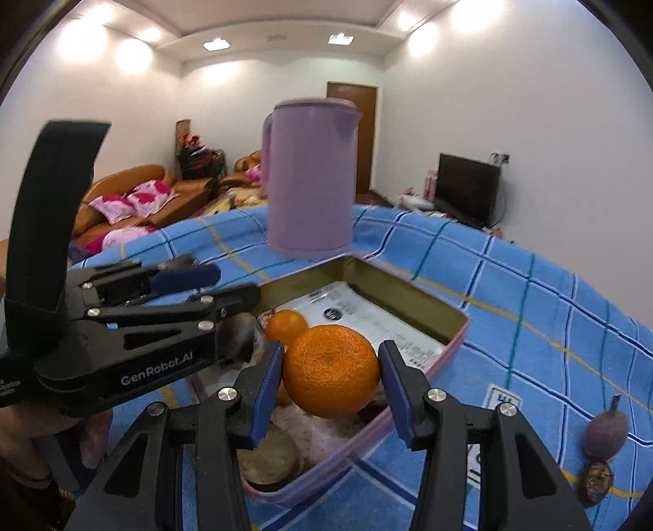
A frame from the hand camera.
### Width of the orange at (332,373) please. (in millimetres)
43 mm or so.

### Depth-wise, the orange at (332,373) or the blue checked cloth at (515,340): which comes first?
That's the orange.

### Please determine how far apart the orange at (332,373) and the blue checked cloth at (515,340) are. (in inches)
~9.4 in

